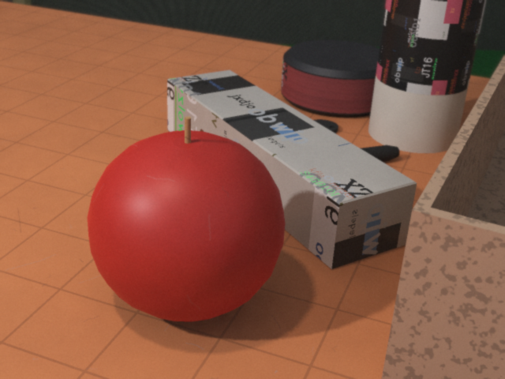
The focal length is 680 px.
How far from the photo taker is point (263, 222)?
25.6cm

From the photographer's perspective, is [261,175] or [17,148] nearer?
[261,175]

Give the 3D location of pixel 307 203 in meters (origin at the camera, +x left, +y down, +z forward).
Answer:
(-0.026, 0.007, 0.328)

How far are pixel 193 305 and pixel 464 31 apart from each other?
25.5cm

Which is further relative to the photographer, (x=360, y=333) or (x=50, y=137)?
(x=50, y=137)

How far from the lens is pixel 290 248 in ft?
1.106

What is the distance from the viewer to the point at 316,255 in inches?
13.02

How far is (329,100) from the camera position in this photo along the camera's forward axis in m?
0.483

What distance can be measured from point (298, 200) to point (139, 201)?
0.355ft

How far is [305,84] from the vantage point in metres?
0.486

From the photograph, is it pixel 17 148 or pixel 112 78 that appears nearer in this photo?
pixel 17 148

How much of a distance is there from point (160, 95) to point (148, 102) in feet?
0.056

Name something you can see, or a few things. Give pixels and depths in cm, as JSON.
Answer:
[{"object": "can", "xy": [330, 77], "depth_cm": 47.5}]

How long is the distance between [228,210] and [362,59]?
28.8 cm

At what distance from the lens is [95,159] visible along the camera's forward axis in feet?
1.360

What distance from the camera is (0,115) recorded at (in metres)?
0.466

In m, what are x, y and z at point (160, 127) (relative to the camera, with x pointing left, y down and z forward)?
(0.062, -0.042, 0.461)

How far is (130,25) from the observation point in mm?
682
